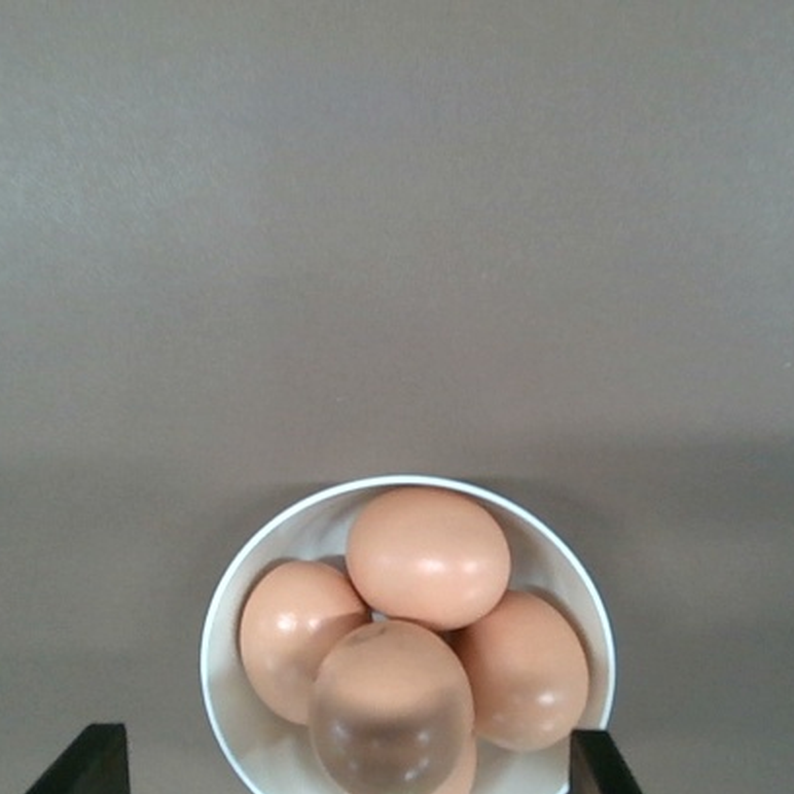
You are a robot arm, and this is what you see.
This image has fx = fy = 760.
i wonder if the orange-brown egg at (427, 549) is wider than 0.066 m No.
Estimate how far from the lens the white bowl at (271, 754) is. Maybe 0.229 m.
